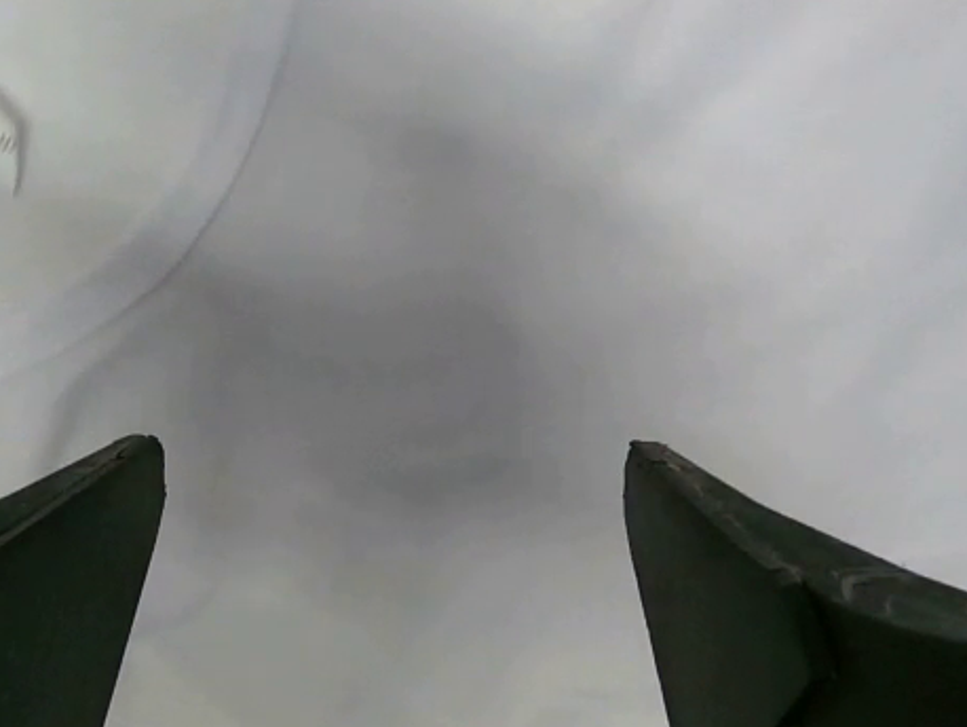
Is the gripper to the left of the white t-shirt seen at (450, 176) in the image? (yes/no)
Yes
Forward gap along the tool axis between gripper tips and the white t-shirt?
Roughly 0.073m
